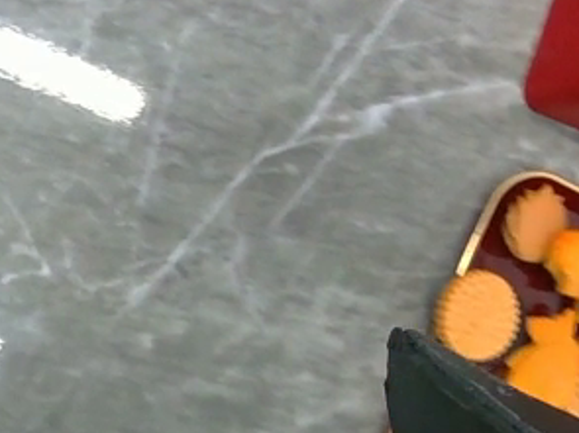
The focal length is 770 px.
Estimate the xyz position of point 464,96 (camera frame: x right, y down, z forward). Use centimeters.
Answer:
(9.5, -6.6, 44.2)

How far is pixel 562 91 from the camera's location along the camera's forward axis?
419 mm

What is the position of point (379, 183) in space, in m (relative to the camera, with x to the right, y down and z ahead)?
(0.048, -0.018, 0.428)

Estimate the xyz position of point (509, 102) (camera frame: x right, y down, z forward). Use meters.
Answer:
(0.121, -0.063, 0.449)

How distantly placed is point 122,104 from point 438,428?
0.30 m

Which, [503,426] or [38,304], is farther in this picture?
[38,304]

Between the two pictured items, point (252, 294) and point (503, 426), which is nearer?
point (503, 426)

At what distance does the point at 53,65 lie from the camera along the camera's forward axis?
14.89 inches

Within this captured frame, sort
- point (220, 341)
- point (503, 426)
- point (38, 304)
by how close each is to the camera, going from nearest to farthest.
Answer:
point (503, 426)
point (38, 304)
point (220, 341)

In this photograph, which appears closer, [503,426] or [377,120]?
[503,426]

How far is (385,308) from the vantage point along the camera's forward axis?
43.1cm

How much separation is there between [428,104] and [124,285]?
0.19m

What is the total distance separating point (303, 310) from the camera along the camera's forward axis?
1.370 feet

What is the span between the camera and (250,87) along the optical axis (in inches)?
16.03

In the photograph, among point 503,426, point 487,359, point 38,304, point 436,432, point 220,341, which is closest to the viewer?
point 503,426

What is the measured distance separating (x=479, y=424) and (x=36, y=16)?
336mm

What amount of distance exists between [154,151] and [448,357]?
28.9cm

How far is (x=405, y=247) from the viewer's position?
43.3 centimetres

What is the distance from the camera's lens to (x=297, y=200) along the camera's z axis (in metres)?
0.41

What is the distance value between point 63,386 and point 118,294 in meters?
0.06

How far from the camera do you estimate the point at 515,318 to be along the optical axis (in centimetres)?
42.1

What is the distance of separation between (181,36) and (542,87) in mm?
196

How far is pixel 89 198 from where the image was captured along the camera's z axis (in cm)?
38.4
